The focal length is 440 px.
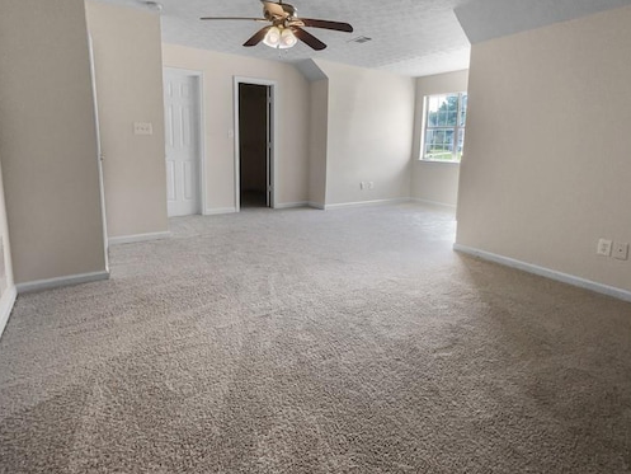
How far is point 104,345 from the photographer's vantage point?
249 cm

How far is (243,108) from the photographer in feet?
31.0

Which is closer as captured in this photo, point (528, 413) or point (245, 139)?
point (528, 413)

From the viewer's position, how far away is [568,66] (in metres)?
3.50

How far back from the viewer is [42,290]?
3372 millimetres

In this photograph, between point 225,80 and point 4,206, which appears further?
point 225,80

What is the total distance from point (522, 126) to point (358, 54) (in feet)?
10.2

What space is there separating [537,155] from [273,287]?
8.41 ft

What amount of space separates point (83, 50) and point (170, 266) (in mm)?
1777

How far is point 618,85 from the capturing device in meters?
3.16

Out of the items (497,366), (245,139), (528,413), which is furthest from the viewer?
(245,139)

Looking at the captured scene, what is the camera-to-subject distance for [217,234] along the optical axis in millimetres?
5380

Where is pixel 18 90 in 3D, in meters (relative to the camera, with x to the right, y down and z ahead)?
(-1.96, -0.96, 3.13)

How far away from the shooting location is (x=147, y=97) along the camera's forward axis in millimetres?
4867

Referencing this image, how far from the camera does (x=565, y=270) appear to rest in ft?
11.9

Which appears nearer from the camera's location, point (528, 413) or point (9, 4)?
point (528, 413)

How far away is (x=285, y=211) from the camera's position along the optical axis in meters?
7.11

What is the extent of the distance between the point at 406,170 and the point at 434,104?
1269mm

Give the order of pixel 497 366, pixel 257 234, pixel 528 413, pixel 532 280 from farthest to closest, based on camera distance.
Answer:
pixel 257 234
pixel 532 280
pixel 497 366
pixel 528 413

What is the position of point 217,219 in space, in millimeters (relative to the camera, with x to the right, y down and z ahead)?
(-1360, -243, 6365)

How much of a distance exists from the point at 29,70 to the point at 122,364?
2.17 meters

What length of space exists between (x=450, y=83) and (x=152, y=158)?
198 inches

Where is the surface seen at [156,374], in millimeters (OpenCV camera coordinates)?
(-759, 663, 2174)
